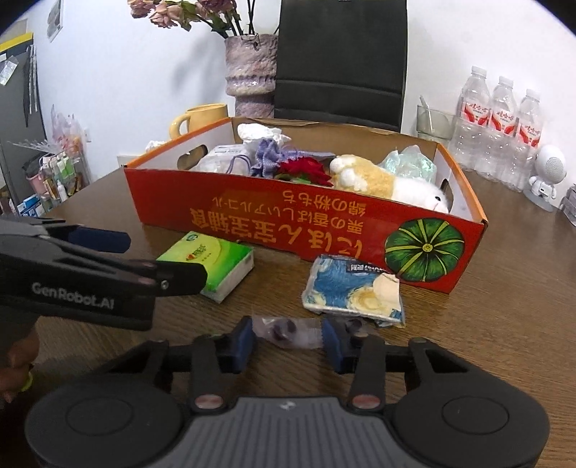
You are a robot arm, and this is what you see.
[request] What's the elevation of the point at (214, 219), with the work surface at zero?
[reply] Its height is 27 mm.
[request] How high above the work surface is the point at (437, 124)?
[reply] It's 77 mm up.
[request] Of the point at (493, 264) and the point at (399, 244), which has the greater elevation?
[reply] It's the point at (399, 244).
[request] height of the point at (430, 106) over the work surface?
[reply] Its height is 110 mm.
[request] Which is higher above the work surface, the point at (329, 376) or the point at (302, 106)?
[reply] The point at (302, 106) is higher.
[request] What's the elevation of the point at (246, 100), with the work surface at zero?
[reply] It's 85 mm up.
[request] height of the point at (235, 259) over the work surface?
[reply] It's 21 mm up.
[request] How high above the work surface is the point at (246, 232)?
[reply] Its height is 19 mm.
